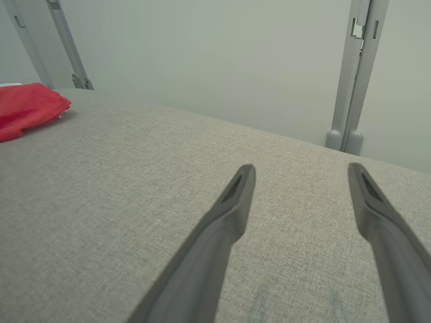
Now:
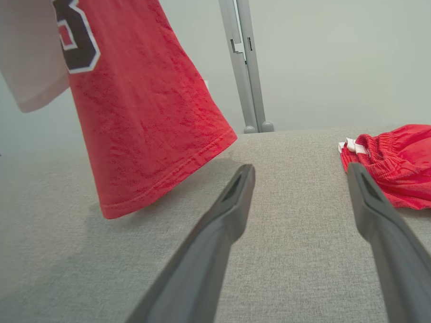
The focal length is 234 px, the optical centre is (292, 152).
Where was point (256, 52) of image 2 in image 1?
[379, 42]
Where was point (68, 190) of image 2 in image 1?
[96, 173]
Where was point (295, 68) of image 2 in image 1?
[424, 77]
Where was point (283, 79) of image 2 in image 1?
[401, 87]
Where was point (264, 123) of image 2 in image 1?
[353, 132]
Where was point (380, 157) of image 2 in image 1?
out of view
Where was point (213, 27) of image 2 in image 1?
out of view
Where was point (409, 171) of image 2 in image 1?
out of view
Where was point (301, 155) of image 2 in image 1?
out of view
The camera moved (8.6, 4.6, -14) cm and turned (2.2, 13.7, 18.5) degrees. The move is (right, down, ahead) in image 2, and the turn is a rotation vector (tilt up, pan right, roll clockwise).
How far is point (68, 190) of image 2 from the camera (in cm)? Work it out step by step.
Same point in image 1: (96, 173)
Lens distortion: too large to triangulate
Estimated depth ≈ 31.8 cm
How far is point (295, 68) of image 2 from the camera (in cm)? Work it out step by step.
Same point in image 1: (424, 77)
Lens distortion: small
With the camera's turn undone = (424, 77) rotated by (-2.2, -13.7, -18.5) degrees = (332, 67)
Parallax in x = 332 − 295 = 37 px
Pixels from centre = 332 − 292 = 40 px
Depth = (focal length × move right − pixels from centre × move ahead) ÷ parallax = (234 × 8.6 − 40 × (-14)) ÷ 37 = (2012.4 − (-560)) ÷ 37 = 2572.4 ÷ 37 = 69.5 cm
